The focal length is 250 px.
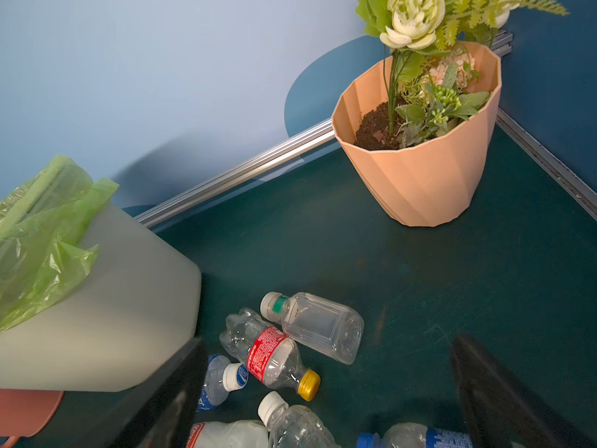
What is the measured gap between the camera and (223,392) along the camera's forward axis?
37.9 centimetres

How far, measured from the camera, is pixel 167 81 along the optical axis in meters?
0.478

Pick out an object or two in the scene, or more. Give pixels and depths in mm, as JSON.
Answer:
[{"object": "flowerpot", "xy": [422, 182], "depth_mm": 275}]

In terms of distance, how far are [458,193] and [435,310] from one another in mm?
145

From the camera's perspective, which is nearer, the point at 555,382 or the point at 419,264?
the point at 555,382

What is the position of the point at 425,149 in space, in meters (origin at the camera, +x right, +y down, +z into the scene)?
(0.127, -0.070, 0.237)

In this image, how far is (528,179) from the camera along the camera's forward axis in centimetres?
33.4

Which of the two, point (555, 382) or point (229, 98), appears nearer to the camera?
point (555, 382)

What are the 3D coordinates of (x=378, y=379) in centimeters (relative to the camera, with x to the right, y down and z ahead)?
(10.1, 17.9, 31.6)

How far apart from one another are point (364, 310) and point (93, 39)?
591 millimetres

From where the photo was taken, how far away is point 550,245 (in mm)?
285

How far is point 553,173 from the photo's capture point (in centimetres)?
32.1

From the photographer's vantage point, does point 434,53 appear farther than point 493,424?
Yes

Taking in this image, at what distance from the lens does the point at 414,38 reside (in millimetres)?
216

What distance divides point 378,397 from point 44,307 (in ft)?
1.287

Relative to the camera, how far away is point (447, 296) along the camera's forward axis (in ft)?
1.047

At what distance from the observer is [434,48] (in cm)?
23.4

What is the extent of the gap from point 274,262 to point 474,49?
0.431 m
